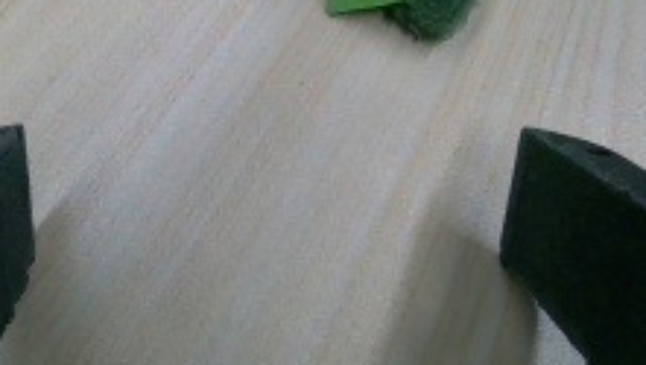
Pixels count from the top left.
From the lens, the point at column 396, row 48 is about 13 centimeters away.
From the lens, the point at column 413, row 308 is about 11 centimeters away.
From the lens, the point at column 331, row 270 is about 11 centimeters away.
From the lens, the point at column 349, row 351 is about 10 centimeters away.
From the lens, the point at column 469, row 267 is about 11 centimeters away.
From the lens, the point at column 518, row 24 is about 13 centimeters away.
